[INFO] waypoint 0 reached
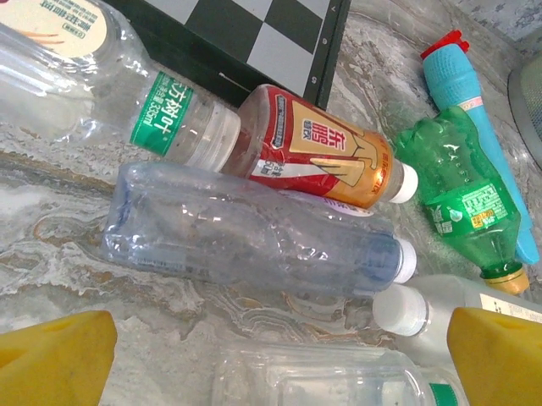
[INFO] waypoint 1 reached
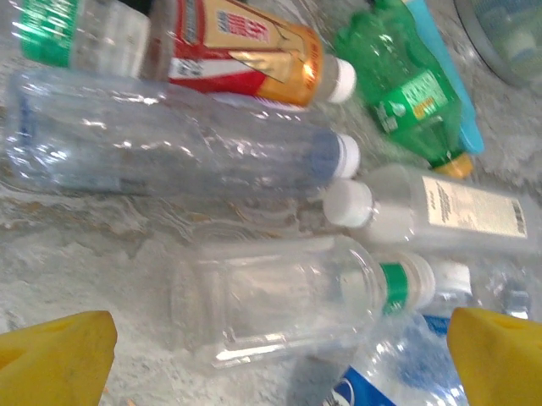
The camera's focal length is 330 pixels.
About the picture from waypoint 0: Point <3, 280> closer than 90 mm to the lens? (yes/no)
No.
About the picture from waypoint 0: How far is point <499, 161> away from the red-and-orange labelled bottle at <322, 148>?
242 mm.
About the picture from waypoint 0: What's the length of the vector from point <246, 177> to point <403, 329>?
131 mm.
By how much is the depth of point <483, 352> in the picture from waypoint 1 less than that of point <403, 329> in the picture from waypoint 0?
121 mm.
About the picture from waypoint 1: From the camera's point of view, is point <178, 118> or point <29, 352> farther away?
Point <178, 118>.
